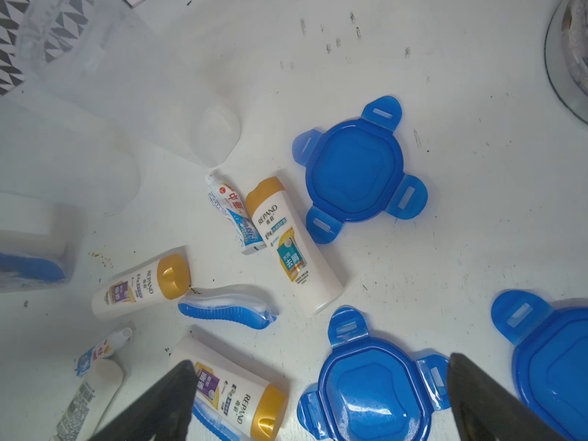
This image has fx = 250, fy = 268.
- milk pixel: Not in frame
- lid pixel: (374, 396)
